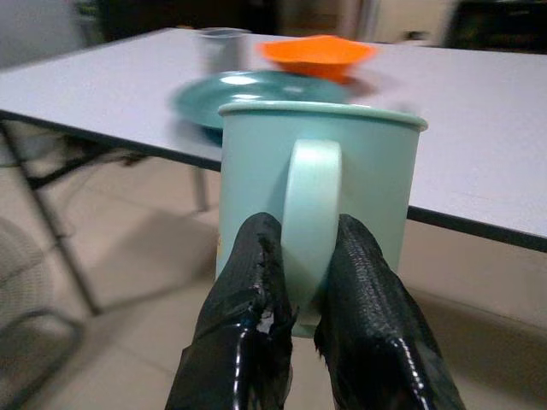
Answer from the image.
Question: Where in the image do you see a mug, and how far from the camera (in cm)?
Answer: (x=316, y=170), 7.8 cm

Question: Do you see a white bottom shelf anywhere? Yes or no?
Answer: no

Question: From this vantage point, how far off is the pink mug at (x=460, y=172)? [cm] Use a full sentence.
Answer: I don't see the pink mug anywhere in the frame.

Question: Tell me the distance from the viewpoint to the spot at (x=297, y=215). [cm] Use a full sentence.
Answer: From where the picture was taken, the spot at (x=297, y=215) is about 7.3 cm away.

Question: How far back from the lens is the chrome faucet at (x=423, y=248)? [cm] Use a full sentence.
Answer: I can't spot any chrome faucet.

